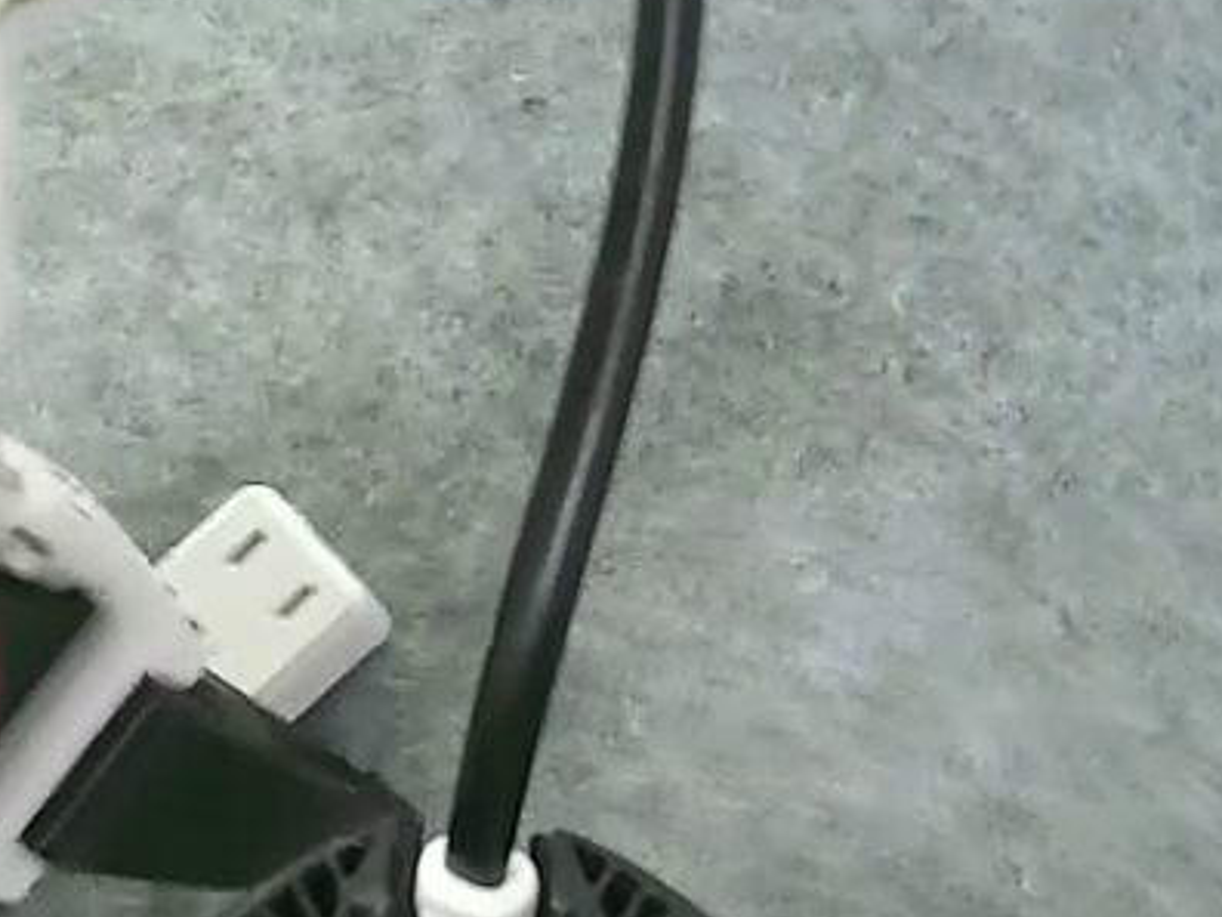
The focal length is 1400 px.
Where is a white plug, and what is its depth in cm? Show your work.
Position in the image: (285, 612)
Opposite edges: (200, 528), (336, 680)
Size in pixels = sqrt((336 - 200)^2 + (680 - 528)^2) = 204 px
Actual size ≈ 3.5 cm
Depth = focal length * actual size / size in pixels = 1400 * 3.5 / 204 = 24.0 cm
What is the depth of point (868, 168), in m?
0.291
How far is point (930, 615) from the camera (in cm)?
25.6
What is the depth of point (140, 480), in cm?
26.7
